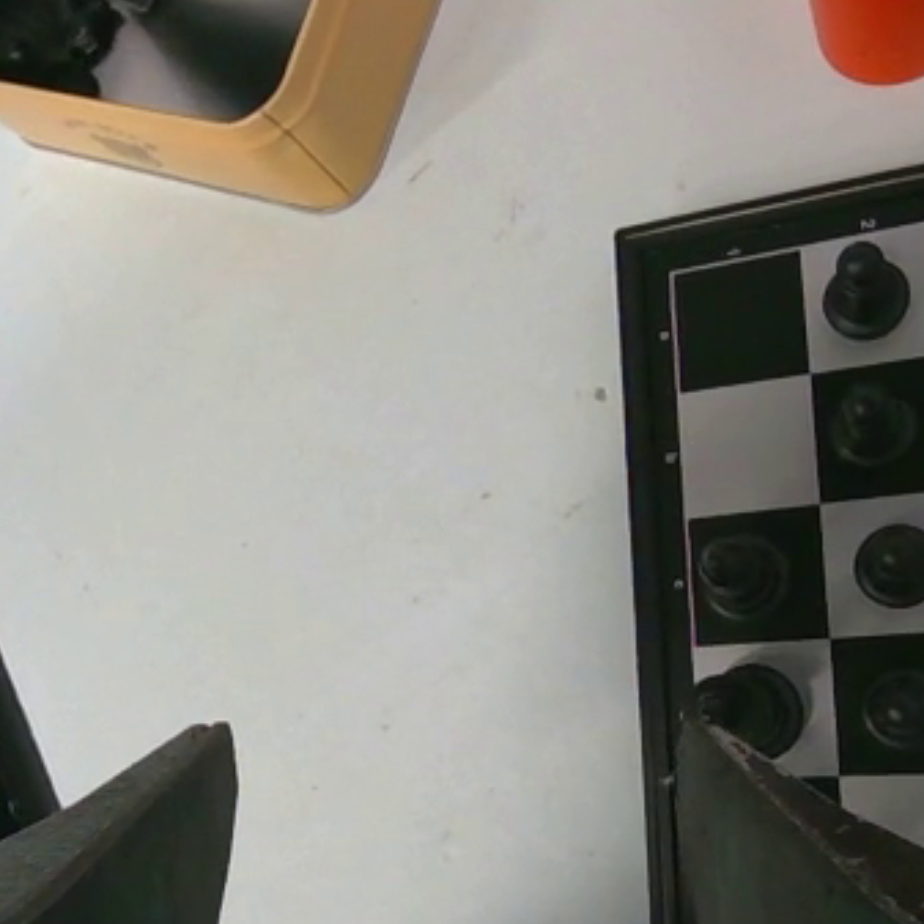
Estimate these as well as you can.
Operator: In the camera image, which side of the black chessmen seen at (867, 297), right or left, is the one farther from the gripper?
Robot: right
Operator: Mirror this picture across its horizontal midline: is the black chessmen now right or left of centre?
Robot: right
